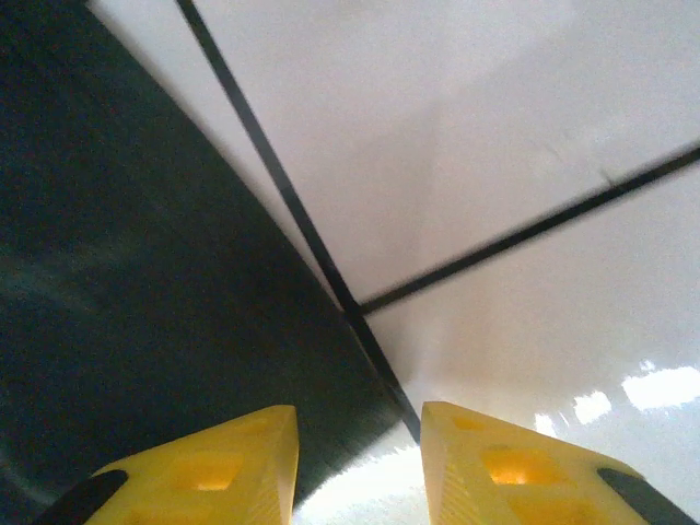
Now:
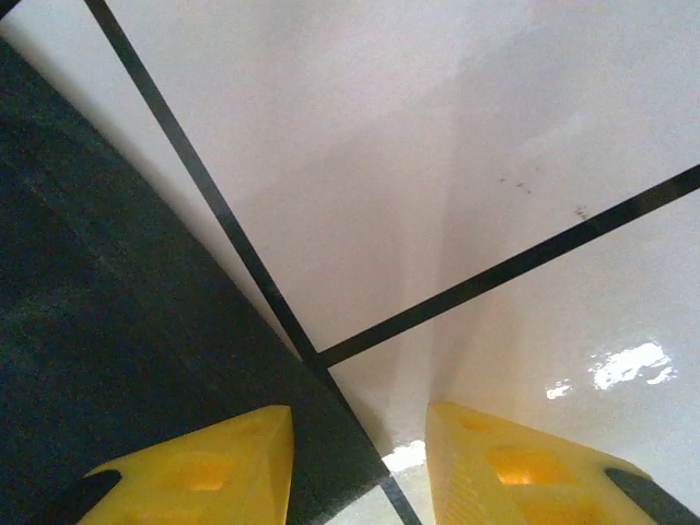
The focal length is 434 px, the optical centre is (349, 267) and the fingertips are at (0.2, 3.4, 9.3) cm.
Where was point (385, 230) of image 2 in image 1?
[422, 196]
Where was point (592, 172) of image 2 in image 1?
[618, 137]
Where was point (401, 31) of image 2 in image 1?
[454, 24]
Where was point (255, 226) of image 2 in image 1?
[311, 197]
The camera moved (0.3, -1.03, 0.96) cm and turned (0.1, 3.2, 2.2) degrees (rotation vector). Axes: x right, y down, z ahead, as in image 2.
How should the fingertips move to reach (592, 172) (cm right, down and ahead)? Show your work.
In image 1: (618, 137)
Lens distortion: small
Without the rotation = (618, 137) rotated by (-0.1, -3.2, -2.2) degrees = (580, 132)
Shift in y = 132 - 172 = -40 px
Pixels from centre = 132 - 267 = -135 px
Depth = (focal length * move down - pixels from centre * move ahead) / shift = (434 * (-1.03) - (-135) * 0.96) / (-40) = (-447.02 - (-129.6)) / (-40) = -317.42 / (-40) = 7.9 cm
Right of the camera = (x - centre x) * depth / focal length = (592 - 349) * 7.9 / 434 = 4.4 cm
Down from the camera = (y - centre y) * depth / focal length = (172 - 267) * 7.9 / 434 = -1.7 cm
From the fingertips = (right, down, depth) - fingertips = (4.4, -1.7, 7.9) - (0.2, 3.4, 9.3) = (4.2, -5.1, -1.4) cm
Between the fingers? no
